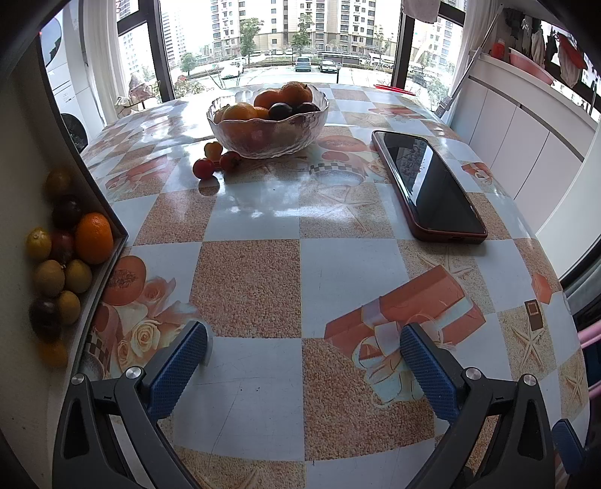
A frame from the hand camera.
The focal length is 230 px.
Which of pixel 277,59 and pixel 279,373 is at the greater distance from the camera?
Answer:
pixel 277,59
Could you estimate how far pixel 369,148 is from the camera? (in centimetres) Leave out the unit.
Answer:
22.2
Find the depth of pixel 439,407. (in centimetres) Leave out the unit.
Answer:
6.1
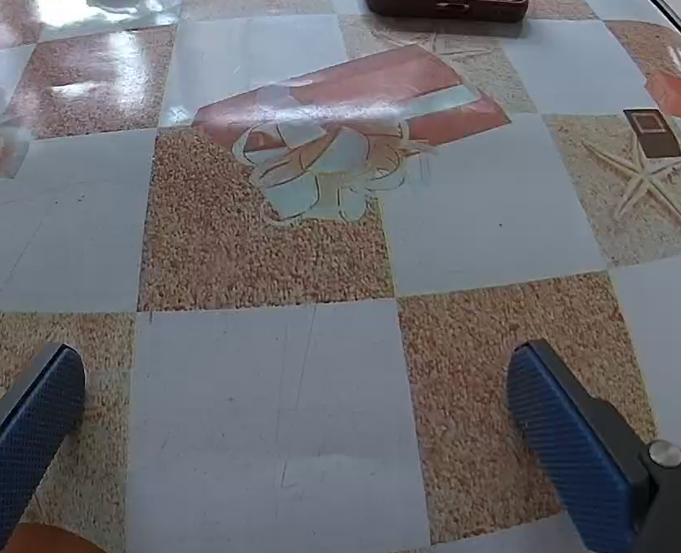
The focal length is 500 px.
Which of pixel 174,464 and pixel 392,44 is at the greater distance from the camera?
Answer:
pixel 392,44
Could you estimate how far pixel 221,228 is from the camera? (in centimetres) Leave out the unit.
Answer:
13.3
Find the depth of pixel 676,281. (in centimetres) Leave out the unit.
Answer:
13.2
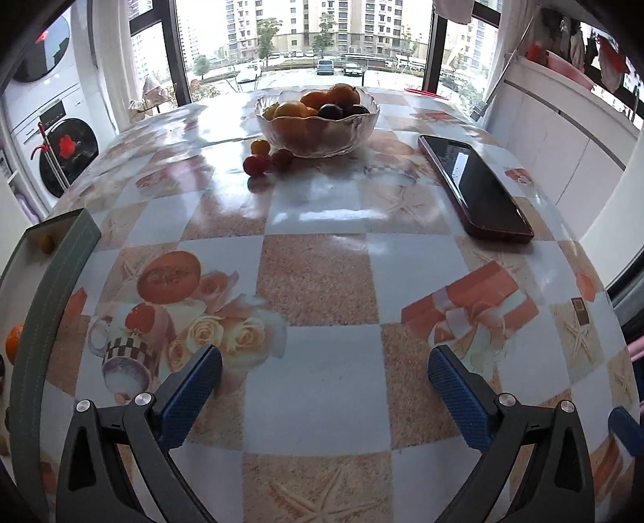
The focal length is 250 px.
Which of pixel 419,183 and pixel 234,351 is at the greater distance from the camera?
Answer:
pixel 419,183
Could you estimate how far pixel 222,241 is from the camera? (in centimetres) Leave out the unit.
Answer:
15.6
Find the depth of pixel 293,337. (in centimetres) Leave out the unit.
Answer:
11.9
